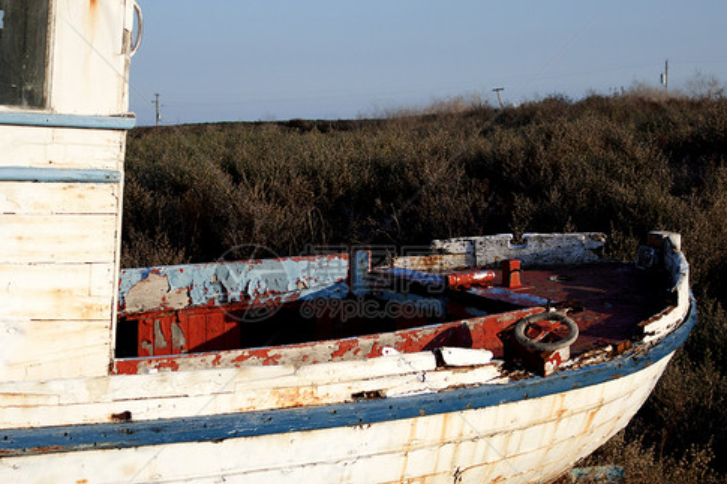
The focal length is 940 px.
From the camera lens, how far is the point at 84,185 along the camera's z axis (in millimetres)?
3601

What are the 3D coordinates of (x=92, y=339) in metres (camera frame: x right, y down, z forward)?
(-1.06, 0.38, 3.62)

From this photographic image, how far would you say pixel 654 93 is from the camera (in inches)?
768

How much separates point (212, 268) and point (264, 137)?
35.2 feet

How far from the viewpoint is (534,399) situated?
425cm

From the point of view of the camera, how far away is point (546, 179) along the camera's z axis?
1184cm

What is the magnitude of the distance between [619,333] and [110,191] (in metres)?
2.87

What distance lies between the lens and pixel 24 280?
3.50 metres

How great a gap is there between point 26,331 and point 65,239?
1.25ft

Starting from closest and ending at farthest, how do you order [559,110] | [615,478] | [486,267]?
[615,478] → [486,267] → [559,110]

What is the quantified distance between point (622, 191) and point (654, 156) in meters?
1.93

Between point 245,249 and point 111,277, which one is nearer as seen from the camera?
point 111,277

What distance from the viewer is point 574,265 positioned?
6.94 meters

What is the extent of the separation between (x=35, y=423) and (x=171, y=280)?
2.49m

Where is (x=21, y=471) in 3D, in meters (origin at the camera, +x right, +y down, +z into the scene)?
(-1.20, 0.80, 3.24)

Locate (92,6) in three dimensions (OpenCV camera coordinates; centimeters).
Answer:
(-104, -90, 363)

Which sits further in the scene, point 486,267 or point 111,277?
point 486,267

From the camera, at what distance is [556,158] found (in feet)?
39.7

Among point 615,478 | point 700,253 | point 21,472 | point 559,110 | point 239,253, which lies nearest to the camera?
point 21,472

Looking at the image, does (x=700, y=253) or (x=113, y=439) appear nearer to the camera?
(x=113, y=439)

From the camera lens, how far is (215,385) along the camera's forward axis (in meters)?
3.53

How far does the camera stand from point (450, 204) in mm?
11493

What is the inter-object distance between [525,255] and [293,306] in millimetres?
1812
